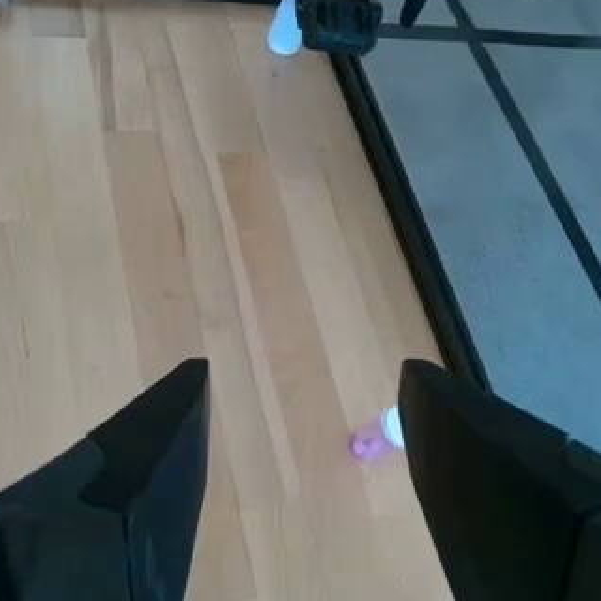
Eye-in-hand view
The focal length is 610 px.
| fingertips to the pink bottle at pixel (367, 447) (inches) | 13.6 |
